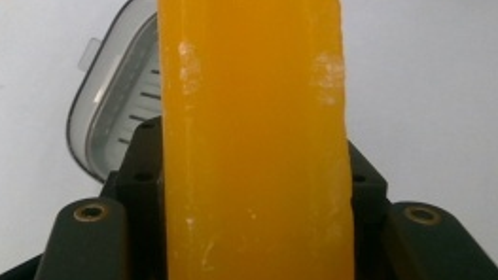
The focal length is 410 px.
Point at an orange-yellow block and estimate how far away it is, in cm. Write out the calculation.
Location: (258, 175)
Opposite edges: (166, 163), (348, 157)
Apparent span = sqrt((348 - 166)**2 + (163 - 157)**2) = 182 px
Actual span ~ 3.4 cm
Distance = focal length * actual span / apparent span = 410 * 3.4 / 182 = 7.7 cm
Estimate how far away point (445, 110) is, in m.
0.249
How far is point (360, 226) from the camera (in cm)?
8.2
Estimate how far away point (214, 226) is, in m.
0.075
